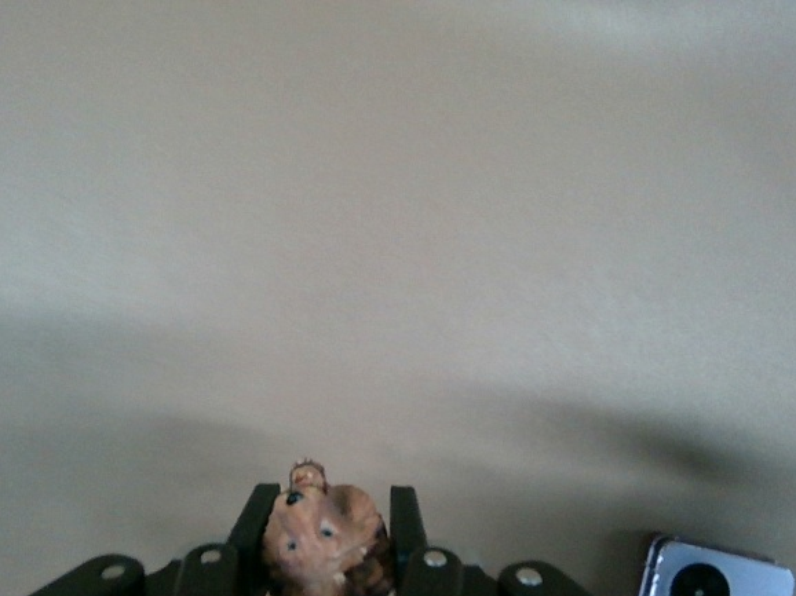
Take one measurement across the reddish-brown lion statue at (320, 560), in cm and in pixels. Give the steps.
Physical size ~ 3.1 cm
Edge pixels: (262, 560), (393, 560)
Size in the image = 393 - 262 = 131 px
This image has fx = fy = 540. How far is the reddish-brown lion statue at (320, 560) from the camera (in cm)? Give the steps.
Distance = focal length * physical size / size in the image = 540 * 3.1 / 131 = 12.8 cm
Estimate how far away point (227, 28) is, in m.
0.28
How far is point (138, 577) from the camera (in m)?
0.11
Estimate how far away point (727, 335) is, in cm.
28.8
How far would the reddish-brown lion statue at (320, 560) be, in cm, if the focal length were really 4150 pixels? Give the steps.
Distance = focal length * physical size / size in the image = 4150 * 3.1 / 131 = 98.2 cm
